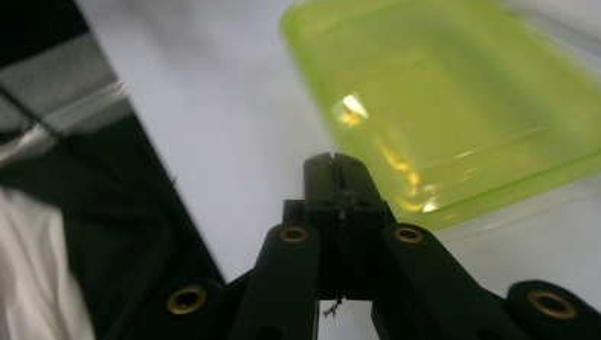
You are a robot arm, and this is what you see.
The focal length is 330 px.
Give the pixel coordinates of the food container.
(464, 92)

If I drew a straight line from point (214, 163) to point (223, 215), how long would it be? Reply in plain English.
Measured point to point, point (214, 163) and point (223, 215) are 36 millimetres apart.

